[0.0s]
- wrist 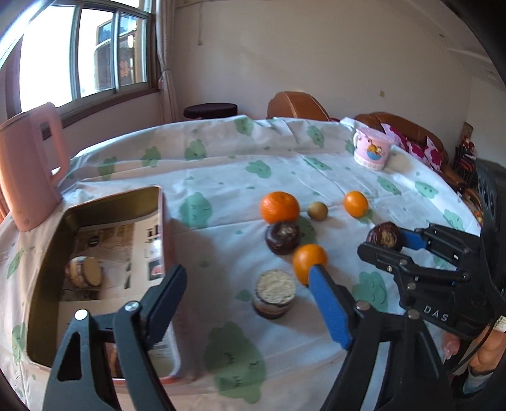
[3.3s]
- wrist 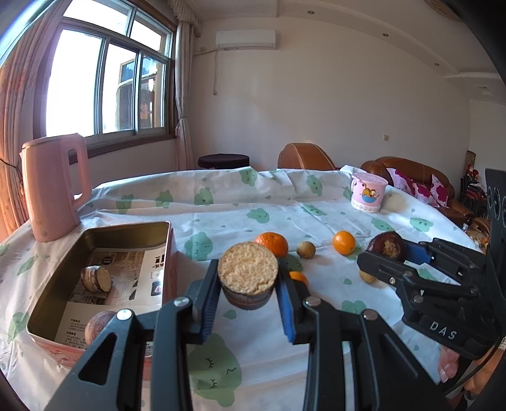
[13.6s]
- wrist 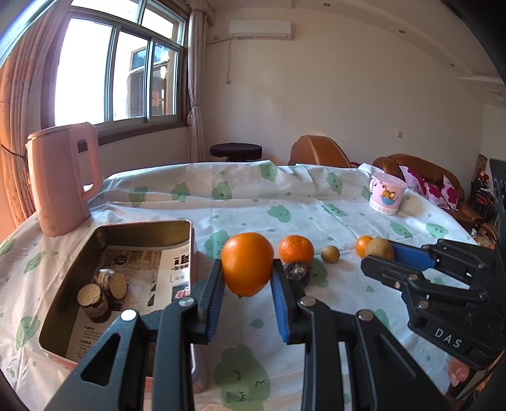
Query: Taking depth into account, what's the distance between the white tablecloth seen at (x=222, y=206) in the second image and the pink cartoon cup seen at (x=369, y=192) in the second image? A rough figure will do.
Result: ~0.35 m
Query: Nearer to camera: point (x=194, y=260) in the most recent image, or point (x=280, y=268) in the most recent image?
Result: Point (x=280, y=268) in the most recent image
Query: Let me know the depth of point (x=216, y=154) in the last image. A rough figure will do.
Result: ~2.03 m
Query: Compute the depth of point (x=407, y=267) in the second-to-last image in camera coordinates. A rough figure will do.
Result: ~0.10 m
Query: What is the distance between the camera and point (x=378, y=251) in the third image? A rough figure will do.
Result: ~0.13 m
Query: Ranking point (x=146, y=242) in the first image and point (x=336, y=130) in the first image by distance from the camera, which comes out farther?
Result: Point (x=336, y=130) in the first image
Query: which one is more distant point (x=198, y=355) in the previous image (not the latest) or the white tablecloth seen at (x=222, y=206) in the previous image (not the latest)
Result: The white tablecloth seen at (x=222, y=206) in the previous image (not the latest)
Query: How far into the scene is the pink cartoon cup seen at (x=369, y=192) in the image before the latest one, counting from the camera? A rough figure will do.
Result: ~0.40 m
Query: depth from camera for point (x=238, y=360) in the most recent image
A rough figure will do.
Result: ~0.13 m
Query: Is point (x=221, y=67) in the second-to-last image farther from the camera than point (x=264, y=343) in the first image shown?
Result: Yep
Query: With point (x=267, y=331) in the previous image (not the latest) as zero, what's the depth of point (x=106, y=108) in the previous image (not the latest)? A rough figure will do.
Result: ~0.91 m
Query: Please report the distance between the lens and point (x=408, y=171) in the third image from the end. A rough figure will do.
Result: ~0.35 m
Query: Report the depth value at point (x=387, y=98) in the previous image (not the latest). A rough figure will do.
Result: ~1.90 m
